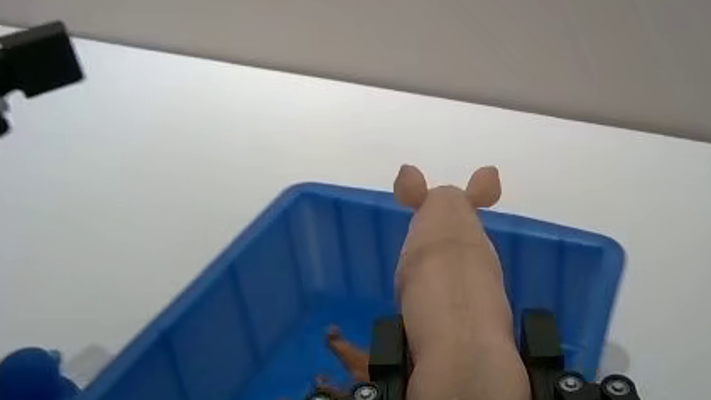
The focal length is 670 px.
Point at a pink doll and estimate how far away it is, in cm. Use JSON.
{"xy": [456, 299], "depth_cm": 15.5}
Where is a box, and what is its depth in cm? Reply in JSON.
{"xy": [313, 216], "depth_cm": 36.1}
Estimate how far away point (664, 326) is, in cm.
36.4
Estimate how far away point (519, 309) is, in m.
0.34
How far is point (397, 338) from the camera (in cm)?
15.3
